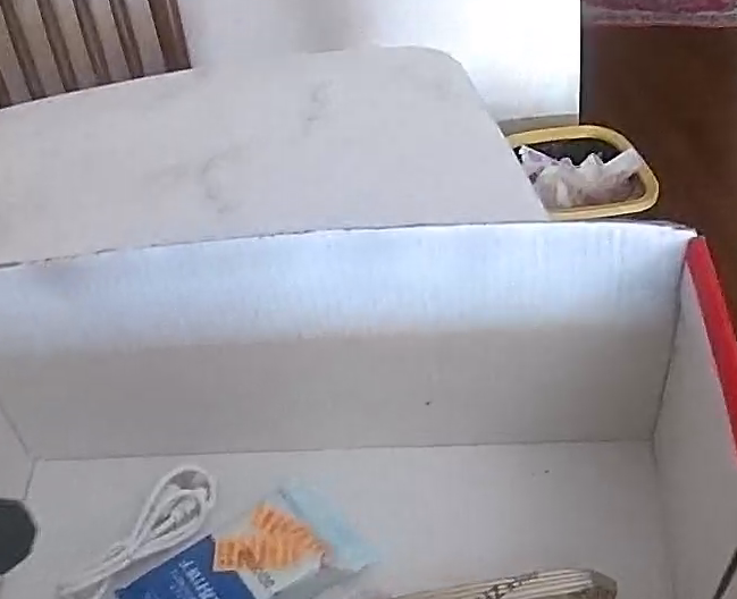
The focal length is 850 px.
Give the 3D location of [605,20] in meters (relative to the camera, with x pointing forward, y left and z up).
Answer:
(2.409, -0.720, 0.866)

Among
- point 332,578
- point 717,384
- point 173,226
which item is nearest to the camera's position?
point 717,384

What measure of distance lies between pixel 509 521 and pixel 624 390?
2.63 inches

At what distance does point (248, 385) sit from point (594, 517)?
0.143m

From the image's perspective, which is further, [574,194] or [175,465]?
[574,194]

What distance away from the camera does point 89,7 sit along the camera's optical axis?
1174mm

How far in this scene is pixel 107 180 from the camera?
0.532 metres

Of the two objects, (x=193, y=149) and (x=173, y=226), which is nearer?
(x=173, y=226)

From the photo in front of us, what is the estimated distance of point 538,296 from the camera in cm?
28.6

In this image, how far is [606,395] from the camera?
0.314m

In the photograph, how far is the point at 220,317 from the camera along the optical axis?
0.300 m

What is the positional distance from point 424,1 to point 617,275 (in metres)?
1.096

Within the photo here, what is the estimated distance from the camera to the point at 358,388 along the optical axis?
0.321m

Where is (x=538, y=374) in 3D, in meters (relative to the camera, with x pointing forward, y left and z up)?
(0.310, -0.064, -0.027)

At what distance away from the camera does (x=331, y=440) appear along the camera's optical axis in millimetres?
340

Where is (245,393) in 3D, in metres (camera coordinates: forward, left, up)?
(0.325, 0.048, -0.036)

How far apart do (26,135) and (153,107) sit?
103 millimetres

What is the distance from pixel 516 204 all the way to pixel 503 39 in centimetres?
94.2

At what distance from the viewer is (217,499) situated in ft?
1.083

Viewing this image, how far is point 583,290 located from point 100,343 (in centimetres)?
17.7

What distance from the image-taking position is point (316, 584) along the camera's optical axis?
29.0 centimetres

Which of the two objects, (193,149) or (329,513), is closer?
(329,513)

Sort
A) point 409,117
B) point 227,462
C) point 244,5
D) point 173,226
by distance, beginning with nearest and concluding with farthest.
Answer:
point 227,462, point 173,226, point 409,117, point 244,5
